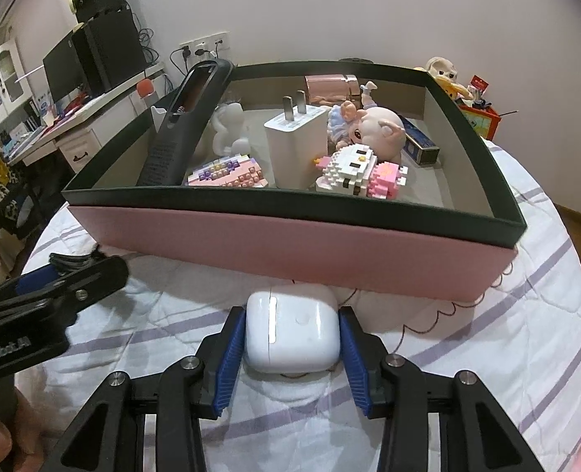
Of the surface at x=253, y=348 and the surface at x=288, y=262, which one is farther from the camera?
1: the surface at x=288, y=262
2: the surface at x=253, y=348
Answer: 1
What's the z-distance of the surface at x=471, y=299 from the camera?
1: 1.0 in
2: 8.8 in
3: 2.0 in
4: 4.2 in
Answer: 4
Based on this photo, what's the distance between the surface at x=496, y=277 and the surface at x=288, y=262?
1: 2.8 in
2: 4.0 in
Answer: 2
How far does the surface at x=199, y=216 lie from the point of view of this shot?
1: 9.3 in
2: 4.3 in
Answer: 2
